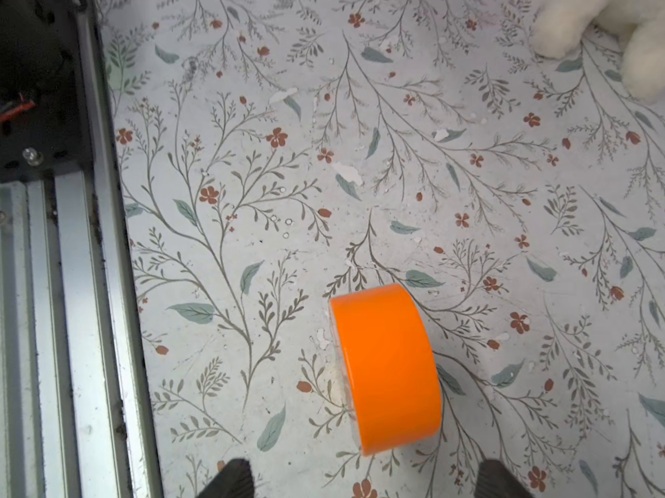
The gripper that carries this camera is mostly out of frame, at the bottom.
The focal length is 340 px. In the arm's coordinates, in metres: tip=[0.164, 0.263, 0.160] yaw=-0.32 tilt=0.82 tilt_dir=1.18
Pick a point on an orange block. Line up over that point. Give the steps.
Orange block: at (379, 327)
Going straight down, the gripper lands at: (347, 446)
Offset right in the picture ≈ 0.006 m
Offset up in the picture ≈ 0.046 m
Picture right, in the arm's axes = (cos(yaw), sin(yaw)) = (cos(-0.32), sin(-0.32)) = (0.949, -0.315)
Picture up, in the arm's axes = (-sin(yaw), cos(yaw)) = (0.315, 0.949)
Move = offset right · picture right + offset up · picture up = 0.006 · (0.949, -0.315) + 0.046 · (0.315, 0.949) = (0.020, 0.042) m
Target = tip + move = (0.164, 0.263) + (0.020, 0.042) = (0.184, 0.305) m
Length of the move = √(0.020² + 0.042²) = 0.047 m
Lined up before the move (within 0.02 m)? 0.047 ≥ 0.02, so no
